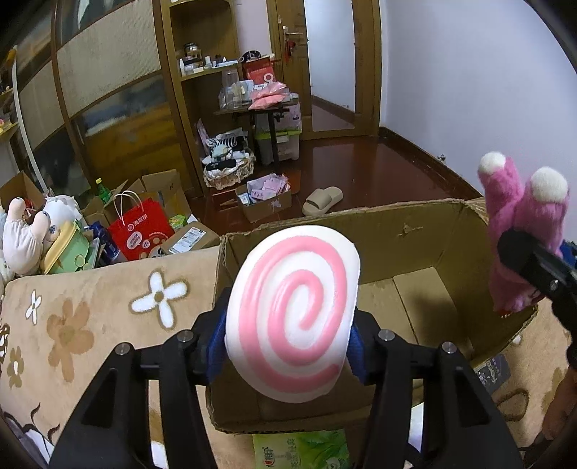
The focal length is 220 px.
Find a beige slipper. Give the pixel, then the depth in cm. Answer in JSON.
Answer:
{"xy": [323, 200], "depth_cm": 97.2}

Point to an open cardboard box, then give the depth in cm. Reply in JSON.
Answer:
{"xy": [426, 238], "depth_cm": 20.1}

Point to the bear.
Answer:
(535, 213)

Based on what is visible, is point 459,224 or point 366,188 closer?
point 459,224

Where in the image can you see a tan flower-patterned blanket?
(90, 307)

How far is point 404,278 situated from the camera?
23.6 centimetres

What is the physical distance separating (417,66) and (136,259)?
2.006 m

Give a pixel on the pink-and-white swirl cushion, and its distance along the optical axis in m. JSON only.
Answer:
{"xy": [294, 318], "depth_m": 0.080}

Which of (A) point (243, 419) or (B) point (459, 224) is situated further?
(B) point (459, 224)

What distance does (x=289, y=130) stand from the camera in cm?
124.4

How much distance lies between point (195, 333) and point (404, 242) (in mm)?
202

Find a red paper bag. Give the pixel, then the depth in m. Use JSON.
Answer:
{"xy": [139, 231], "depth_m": 0.689}

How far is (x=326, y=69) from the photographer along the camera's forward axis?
4.444 ft

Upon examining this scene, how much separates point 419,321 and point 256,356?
0.206 m

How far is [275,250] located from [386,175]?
143.3cm

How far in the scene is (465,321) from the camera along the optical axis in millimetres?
177

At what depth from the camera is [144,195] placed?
84.2 cm

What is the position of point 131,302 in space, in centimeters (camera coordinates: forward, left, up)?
(24.6, 21.4, -9.3)

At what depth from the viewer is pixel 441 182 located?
1194mm

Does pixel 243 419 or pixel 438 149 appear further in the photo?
pixel 438 149

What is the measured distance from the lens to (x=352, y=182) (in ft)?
4.067

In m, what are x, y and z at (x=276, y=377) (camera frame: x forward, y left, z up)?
(0.071, 0.003, -0.053)

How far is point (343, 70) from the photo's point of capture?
136.6cm
